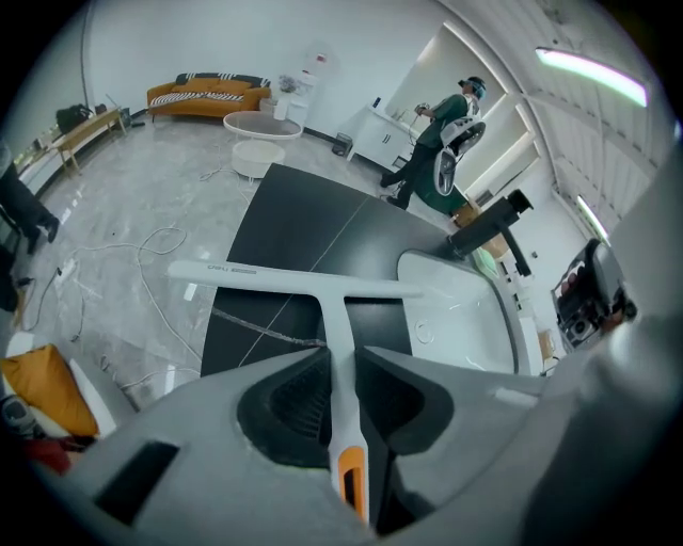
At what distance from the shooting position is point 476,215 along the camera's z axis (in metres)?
2.529

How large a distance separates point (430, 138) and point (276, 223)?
1884 mm

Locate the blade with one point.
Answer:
(288, 279)

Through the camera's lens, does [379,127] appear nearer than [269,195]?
No

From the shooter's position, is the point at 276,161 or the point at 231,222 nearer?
the point at 231,222

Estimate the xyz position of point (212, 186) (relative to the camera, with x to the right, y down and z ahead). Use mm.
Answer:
(-1068, -686, 1021)

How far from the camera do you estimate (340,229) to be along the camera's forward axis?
0.210 meters

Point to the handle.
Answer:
(339,353)

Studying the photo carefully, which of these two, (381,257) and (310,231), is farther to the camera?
(381,257)

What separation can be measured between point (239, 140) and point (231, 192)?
100.8cm

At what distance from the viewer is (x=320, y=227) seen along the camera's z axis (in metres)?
0.198

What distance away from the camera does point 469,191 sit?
10.101ft

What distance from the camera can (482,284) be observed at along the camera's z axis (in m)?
0.355

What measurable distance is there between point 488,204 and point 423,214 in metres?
2.833

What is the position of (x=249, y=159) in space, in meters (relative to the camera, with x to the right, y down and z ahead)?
(-0.753, -0.886, 1.037)

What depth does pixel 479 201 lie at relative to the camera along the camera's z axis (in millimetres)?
3253

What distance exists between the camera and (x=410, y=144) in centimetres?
188.1

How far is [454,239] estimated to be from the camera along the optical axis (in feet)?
1.052

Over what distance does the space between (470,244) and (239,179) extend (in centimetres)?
163.3
